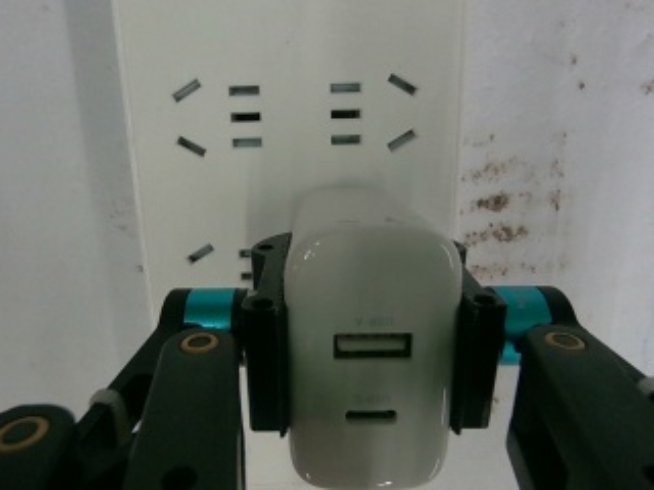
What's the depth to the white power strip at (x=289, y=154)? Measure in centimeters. 11.4 cm
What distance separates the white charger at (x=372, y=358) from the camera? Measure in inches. 3.2 in
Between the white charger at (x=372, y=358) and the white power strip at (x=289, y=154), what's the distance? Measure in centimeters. 5.8 cm
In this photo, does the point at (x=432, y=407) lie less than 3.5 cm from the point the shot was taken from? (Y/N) N
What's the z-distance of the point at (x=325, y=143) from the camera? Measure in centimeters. 11.3 cm
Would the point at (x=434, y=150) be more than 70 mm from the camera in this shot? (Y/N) Y
